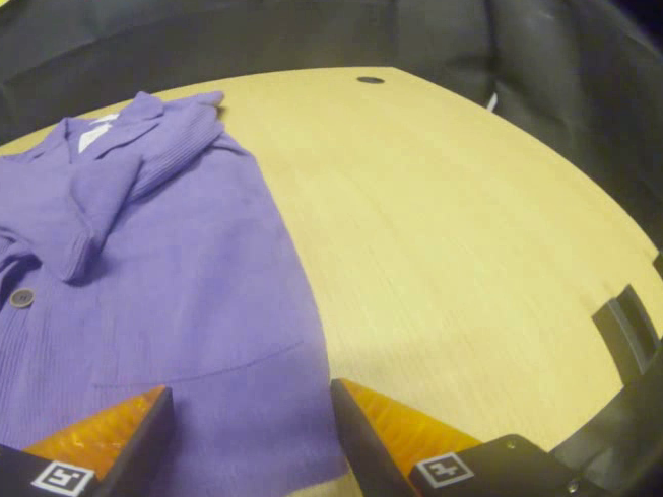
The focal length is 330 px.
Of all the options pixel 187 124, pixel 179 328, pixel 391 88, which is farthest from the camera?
pixel 391 88

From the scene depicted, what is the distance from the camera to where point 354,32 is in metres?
0.575

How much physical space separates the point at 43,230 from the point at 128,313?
0.106m

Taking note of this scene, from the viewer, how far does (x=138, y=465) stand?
0.071m

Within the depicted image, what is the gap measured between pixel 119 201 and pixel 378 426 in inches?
9.58

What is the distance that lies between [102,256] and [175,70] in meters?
0.562

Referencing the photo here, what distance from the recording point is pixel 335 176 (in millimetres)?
277

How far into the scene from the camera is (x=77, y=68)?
42.6 cm

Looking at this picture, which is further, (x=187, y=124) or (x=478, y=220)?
(x=187, y=124)

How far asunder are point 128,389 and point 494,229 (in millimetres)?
271

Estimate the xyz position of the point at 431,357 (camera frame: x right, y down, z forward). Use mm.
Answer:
(55, 63, 158)

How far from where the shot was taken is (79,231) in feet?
0.547

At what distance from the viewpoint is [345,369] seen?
0.151 m

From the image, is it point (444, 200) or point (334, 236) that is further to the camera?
point (444, 200)

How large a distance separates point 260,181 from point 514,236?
0.215 m

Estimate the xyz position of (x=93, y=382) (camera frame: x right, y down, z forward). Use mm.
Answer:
(-117, 79, 120)

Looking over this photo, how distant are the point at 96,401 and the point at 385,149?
33.4 cm

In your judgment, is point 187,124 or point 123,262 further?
point 187,124

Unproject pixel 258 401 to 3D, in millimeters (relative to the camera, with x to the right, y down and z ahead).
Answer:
(-30, 79, 132)

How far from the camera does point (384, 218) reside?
23.8 centimetres

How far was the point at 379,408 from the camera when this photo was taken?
114mm

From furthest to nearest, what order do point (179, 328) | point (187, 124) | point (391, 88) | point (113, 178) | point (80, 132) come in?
1. point (391, 88)
2. point (80, 132)
3. point (187, 124)
4. point (113, 178)
5. point (179, 328)

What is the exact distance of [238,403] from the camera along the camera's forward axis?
0.425 feet
